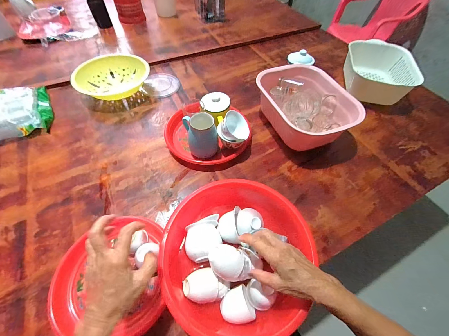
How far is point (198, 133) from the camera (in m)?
0.517
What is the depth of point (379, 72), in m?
0.700
